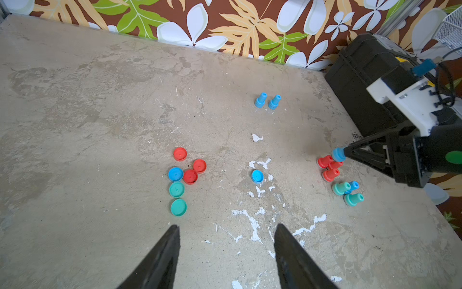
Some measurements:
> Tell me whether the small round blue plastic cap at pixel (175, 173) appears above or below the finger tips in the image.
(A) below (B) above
(B)
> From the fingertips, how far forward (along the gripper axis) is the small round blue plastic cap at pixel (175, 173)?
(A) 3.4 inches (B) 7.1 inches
(B)
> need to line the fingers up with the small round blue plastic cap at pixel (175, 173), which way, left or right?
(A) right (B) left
(B)
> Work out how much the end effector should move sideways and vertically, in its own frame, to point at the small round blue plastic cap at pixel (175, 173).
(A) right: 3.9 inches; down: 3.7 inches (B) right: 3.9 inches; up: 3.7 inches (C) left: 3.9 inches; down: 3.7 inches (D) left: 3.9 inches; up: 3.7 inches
(C)
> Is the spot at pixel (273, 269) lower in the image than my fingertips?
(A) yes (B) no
(A)
